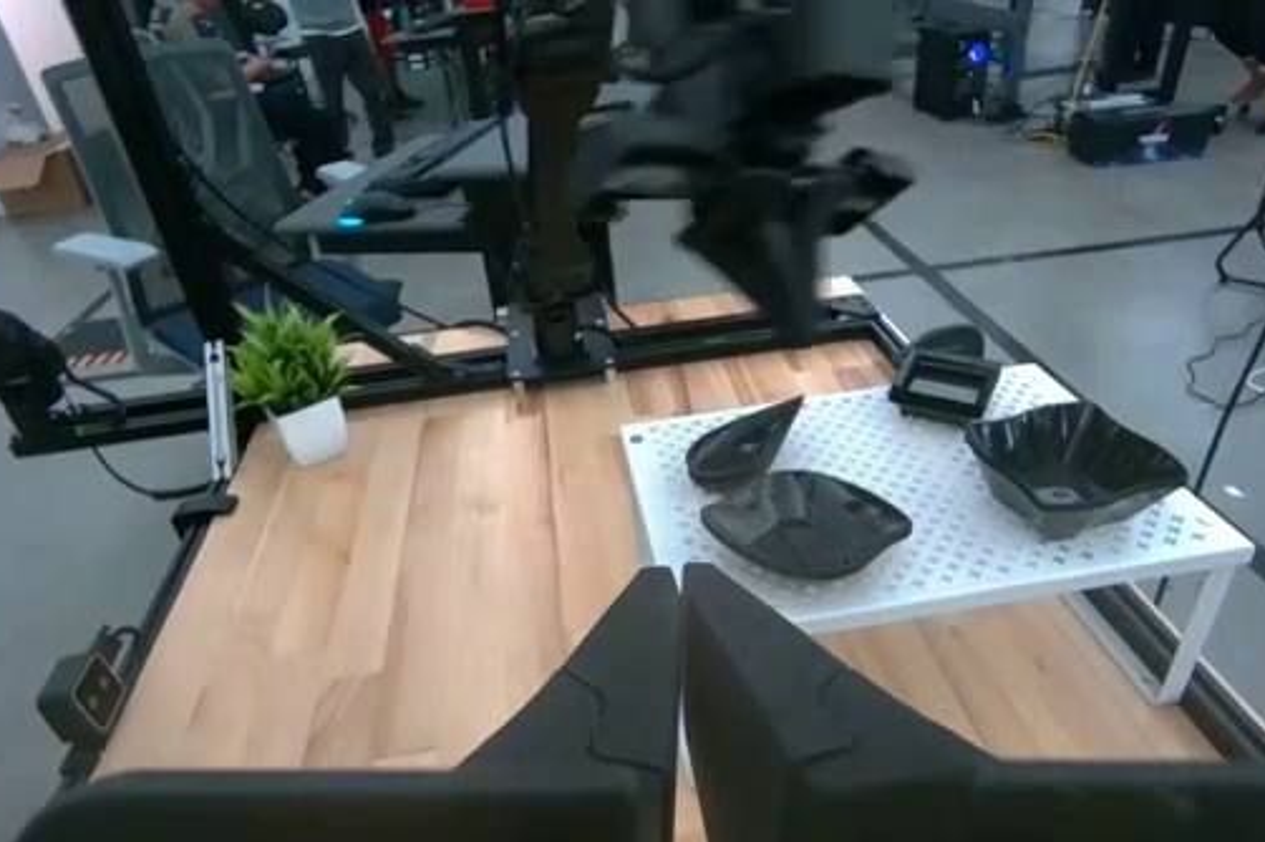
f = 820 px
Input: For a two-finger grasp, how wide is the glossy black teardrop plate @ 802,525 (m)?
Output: 0.088 metres
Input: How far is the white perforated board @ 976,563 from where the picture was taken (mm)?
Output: 446 millimetres
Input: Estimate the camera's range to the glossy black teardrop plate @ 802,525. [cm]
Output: 44.4 centimetres
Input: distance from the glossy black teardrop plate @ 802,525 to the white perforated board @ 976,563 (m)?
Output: 0.098 metres
